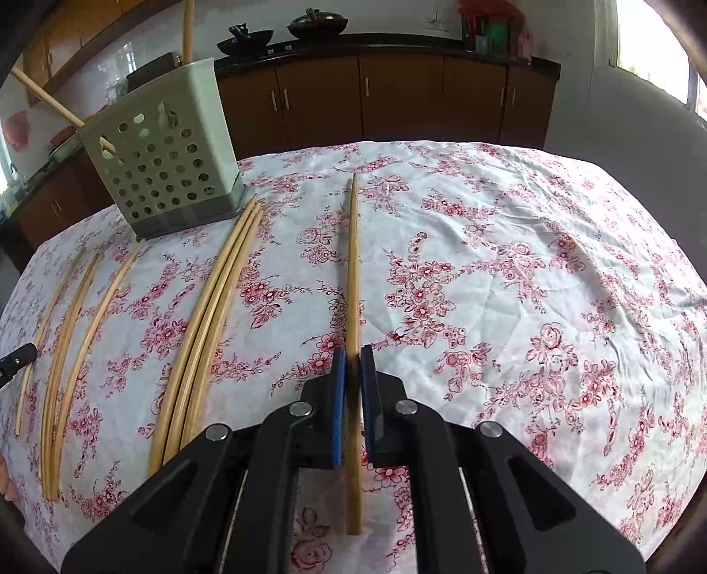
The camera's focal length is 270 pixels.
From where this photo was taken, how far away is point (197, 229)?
21.5 cm or so.

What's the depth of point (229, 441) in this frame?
6.1 cm from the camera.

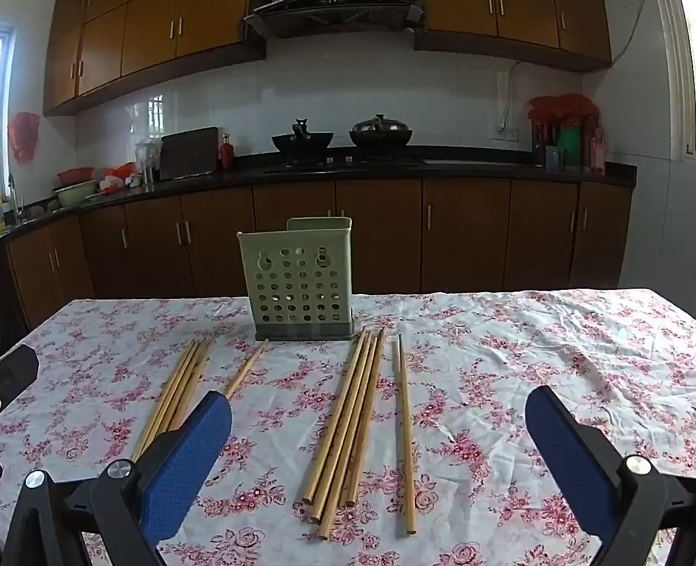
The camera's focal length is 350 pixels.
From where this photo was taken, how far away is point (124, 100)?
188.2 cm or so.

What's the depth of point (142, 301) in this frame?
57.5 cm from the camera.

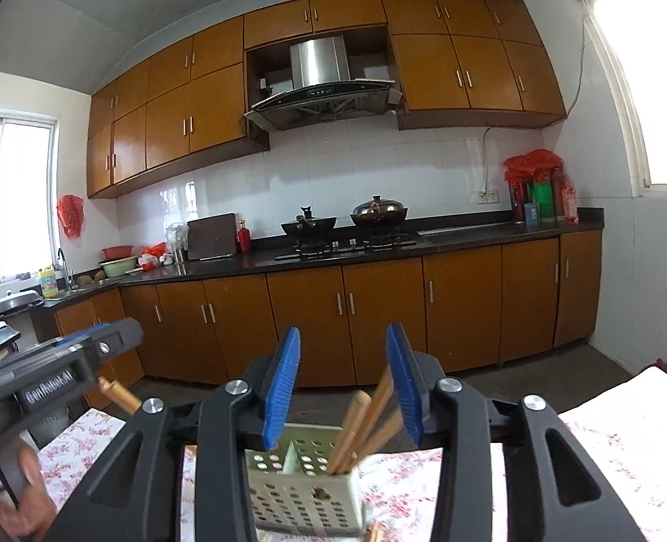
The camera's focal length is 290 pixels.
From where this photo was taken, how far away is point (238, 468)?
5.7 cm or so.

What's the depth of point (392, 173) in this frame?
174.9 cm from the camera.

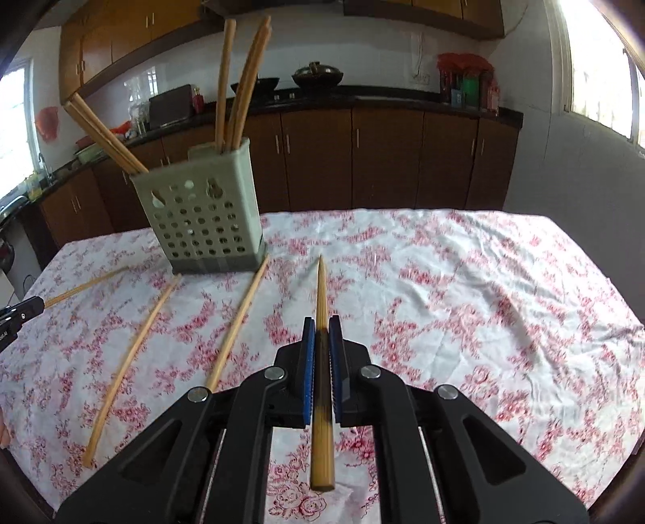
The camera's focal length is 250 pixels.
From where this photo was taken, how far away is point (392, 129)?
118.3 cm or so.

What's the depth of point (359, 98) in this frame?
115.2 cm from the camera.

